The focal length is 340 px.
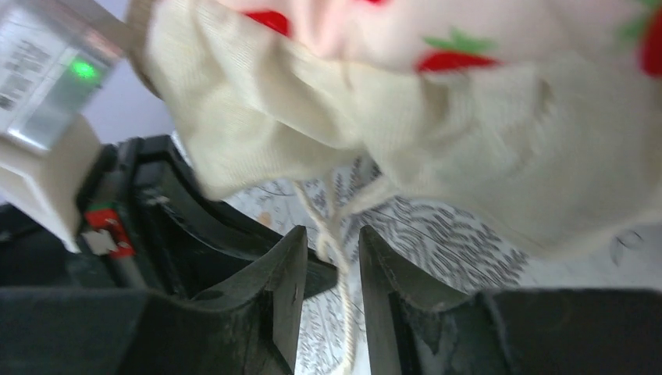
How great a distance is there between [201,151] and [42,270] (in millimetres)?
76

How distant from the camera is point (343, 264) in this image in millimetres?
206

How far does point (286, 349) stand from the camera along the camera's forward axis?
9.0 centimetres

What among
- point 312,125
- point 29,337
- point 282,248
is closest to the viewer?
point 29,337

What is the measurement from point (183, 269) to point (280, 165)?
70mm

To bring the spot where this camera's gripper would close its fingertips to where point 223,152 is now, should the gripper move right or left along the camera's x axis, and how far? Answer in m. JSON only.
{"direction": "left", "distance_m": 0.037}

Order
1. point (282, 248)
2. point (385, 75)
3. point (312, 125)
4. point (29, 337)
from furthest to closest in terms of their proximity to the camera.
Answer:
point (282, 248) → point (312, 125) → point (385, 75) → point (29, 337)

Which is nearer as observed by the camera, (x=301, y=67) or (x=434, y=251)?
(x=301, y=67)

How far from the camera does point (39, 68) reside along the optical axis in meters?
0.087

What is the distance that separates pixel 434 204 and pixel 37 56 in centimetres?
17.6

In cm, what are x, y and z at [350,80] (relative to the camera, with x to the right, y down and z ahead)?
(0.4, -2.6, 7.8)

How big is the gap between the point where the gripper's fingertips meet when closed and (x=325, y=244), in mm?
50

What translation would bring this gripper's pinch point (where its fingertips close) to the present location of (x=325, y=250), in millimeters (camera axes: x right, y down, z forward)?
(-4, 16, 48)

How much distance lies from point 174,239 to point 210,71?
0.237 ft

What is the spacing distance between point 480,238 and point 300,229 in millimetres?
96

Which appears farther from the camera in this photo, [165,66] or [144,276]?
[144,276]

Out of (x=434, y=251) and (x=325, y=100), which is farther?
(x=434, y=251)

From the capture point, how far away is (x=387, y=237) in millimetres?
211

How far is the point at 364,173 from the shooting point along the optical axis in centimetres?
23.4

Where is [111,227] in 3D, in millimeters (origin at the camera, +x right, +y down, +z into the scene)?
(-73, 12, 110)

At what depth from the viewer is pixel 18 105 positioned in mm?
88

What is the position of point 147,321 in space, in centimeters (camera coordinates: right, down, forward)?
(-1.8, 1.3, 3.2)

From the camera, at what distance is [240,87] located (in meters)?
0.084

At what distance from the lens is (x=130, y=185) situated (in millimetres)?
118

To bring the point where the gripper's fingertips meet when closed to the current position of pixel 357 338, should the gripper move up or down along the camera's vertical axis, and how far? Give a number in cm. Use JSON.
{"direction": "down", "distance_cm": 7.5}

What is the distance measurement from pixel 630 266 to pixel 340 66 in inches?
5.50

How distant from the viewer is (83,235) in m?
0.105
